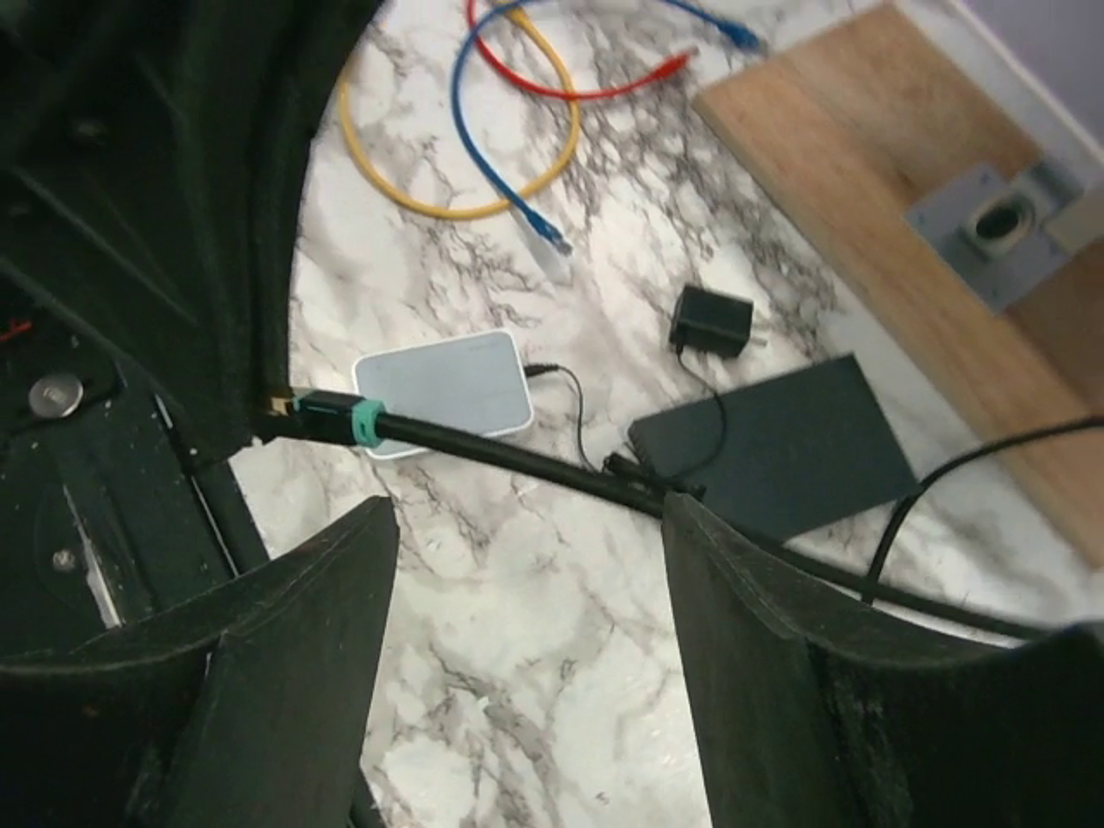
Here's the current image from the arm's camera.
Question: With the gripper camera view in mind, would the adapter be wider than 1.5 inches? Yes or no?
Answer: yes

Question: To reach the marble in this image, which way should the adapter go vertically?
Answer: down

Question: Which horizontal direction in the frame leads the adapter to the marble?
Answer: left

